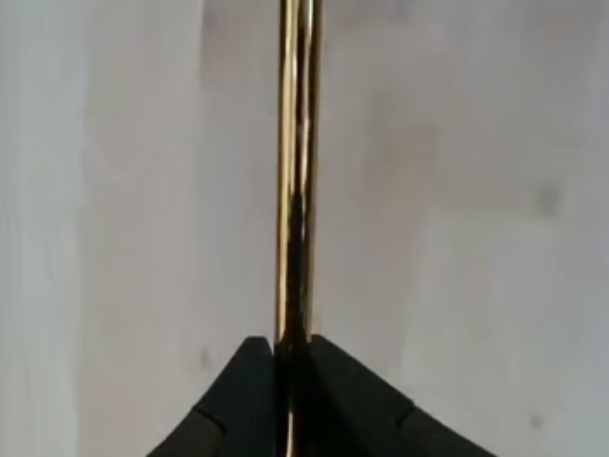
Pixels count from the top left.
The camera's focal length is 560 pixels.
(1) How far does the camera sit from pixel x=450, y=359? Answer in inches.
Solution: ~9.3 in.
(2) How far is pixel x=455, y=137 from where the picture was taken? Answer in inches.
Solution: ~8.8 in.
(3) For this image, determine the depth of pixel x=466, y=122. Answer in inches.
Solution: ~8.7 in.
